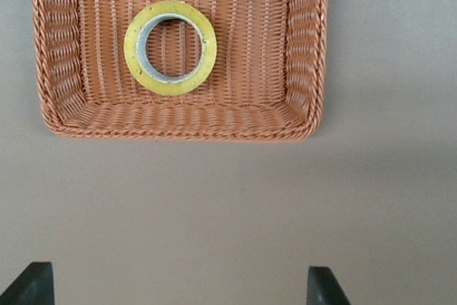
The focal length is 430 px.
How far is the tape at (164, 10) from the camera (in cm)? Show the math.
Actual size ~ 11.2 cm
Edge pixels: (170, 1), (170, 95)
Size in pixels = 95 - 1 = 94 px
Distance = focal length * actual size / size in pixels = 430 * 11.2 / 94 = 51.2 cm
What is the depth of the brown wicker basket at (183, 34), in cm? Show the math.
Actual size ~ 34.3 cm
Edge pixels: (36, 34), (324, 34)
Size in pixels = 324 - 36 = 288 px
Distance = focal length * actual size / size in pixels = 430 * 34.3 / 288 = 51.2 cm
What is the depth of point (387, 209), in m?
0.605
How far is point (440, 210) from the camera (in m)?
0.603
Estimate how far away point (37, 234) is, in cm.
62.8
